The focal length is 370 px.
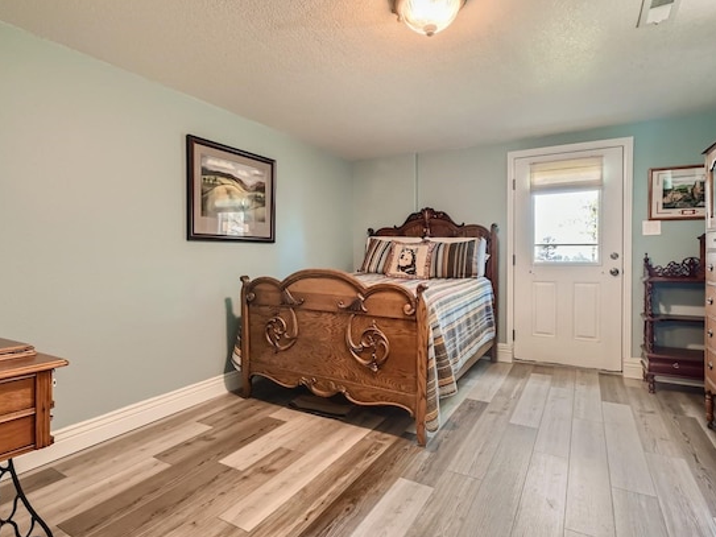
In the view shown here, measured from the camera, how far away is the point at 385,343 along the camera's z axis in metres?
2.15

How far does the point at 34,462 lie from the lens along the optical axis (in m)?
1.95

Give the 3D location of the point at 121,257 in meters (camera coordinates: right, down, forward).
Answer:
(-1.40, -0.07, 2.27)

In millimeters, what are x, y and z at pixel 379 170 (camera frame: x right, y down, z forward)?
(256, -1155, 4295)

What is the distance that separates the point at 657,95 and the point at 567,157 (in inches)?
34.7

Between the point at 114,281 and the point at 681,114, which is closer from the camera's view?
the point at 114,281

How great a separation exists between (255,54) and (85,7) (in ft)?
2.42

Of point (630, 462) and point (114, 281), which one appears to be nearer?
point (630, 462)

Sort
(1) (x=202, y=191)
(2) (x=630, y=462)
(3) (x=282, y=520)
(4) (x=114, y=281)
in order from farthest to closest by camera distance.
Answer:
1. (1) (x=202, y=191)
2. (4) (x=114, y=281)
3. (2) (x=630, y=462)
4. (3) (x=282, y=520)

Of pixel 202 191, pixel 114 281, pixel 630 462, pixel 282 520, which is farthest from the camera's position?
pixel 202 191

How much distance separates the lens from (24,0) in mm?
1608

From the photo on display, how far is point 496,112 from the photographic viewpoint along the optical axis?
2787mm

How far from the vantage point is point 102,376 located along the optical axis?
2.20 m

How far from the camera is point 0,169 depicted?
1809 mm

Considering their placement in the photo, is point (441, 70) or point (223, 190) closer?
point (441, 70)

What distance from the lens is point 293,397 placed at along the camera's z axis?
2.79 m

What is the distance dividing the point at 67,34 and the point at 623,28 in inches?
107

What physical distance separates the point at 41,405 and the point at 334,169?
3.34 m

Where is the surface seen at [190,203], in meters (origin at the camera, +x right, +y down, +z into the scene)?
(-1.15, -0.45, 2.59)

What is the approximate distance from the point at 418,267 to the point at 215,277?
1.82 m

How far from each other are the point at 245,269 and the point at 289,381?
102 cm

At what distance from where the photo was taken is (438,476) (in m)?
1.80

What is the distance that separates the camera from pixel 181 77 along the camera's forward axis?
2295 millimetres
